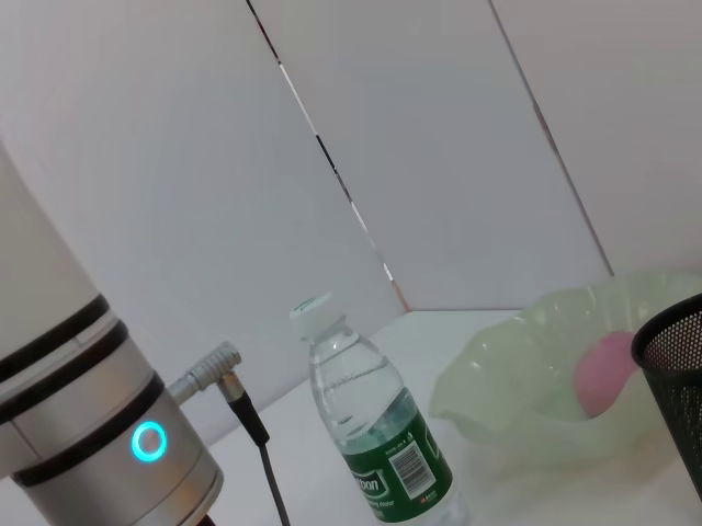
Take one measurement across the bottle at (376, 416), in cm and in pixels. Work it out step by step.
True size ≈ 5.6 cm
Opposite edges: (334, 439), (411, 398)
Apparent size = √((411 - 334)² + (439 - 398)²) = 87 px
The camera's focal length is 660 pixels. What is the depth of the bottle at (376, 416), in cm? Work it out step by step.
Distance = focal length × true size / apparent size = 660 × 5.6 / 87 = 42.5 cm
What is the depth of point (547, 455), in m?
0.436
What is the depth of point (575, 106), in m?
0.556
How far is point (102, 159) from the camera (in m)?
0.811
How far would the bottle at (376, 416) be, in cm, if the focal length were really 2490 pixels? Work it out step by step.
Distance = focal length × true size / apparent size = 2490 × 5.6 / 87 = 160.3 cm
